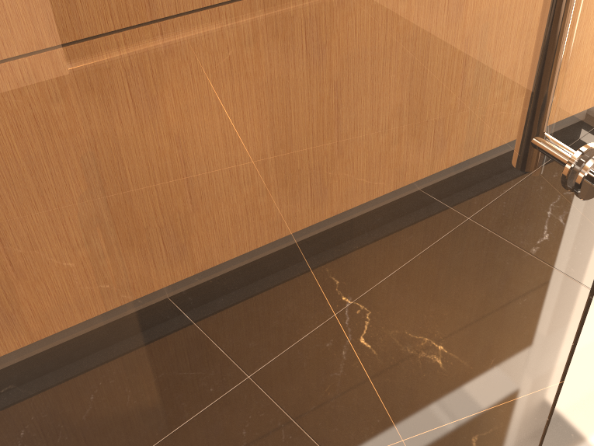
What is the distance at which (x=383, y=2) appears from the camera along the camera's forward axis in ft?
1.22

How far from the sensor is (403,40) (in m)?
0.40

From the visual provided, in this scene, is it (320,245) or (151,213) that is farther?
(320,245)

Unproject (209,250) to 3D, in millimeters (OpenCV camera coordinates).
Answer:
(-52, 16, 409)

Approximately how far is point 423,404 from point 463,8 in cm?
41

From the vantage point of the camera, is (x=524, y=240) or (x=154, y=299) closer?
(x=154, y=299)

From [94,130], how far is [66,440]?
0.22 meters

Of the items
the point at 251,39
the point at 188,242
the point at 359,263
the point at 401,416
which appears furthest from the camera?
the point at 401,416

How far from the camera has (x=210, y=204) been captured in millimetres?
390

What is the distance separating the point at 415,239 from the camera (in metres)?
0.51

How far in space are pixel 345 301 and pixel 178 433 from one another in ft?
0.50

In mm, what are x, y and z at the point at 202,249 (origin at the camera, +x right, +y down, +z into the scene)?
(-56, 15, 406)

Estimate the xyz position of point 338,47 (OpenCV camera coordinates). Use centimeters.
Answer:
(2, -10, 37)

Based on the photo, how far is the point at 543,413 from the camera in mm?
880

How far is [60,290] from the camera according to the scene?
37 cm

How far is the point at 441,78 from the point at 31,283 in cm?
27

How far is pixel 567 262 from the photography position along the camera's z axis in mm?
672

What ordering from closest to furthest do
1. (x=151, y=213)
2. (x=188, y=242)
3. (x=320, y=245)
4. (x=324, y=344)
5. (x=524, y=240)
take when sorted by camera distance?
(x=151, y=213) < (x=188, y=242) < (x=320, y=245) < (x=324, y=344) < (x=524, y=240)

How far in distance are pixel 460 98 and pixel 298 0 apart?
0.50 feet

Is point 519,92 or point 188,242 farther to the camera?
point 519,92

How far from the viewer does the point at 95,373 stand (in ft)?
1.37

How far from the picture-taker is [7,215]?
0.33 metres

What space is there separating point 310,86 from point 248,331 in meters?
0.18
